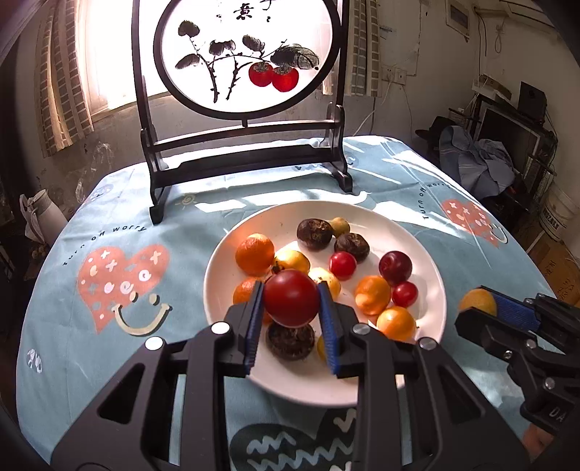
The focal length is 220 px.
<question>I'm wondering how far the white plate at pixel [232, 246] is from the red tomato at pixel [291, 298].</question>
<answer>159 mm</answer>
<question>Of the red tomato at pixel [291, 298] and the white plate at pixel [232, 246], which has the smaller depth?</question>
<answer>the red tomato</answer>
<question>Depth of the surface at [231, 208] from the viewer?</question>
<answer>330 mm</answer>
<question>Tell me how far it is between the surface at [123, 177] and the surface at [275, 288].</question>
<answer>555 mm</answer>
